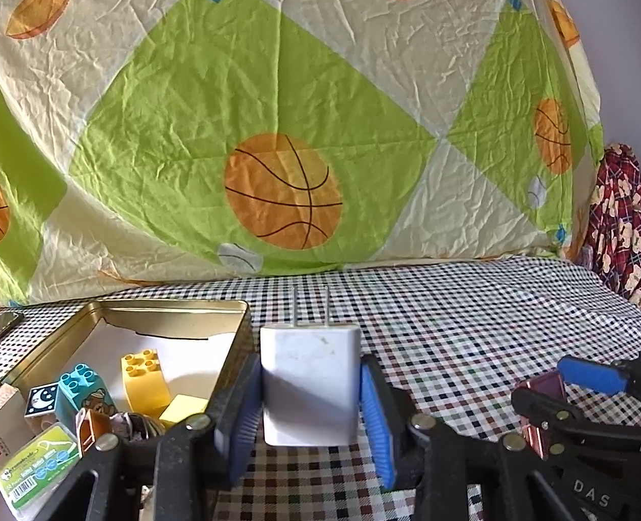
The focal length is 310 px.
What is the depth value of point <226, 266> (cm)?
Close to 43.7 centimetres.
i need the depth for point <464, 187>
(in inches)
I'd say 17.9 inches.
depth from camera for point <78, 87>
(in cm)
Close to 27.2 centimetres.
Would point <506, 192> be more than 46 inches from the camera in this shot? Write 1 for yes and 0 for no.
0
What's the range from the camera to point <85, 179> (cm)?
It's roughly 33.0 centimetres from the lens.
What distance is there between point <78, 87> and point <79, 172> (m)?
Somewhere around 0.125 metres.
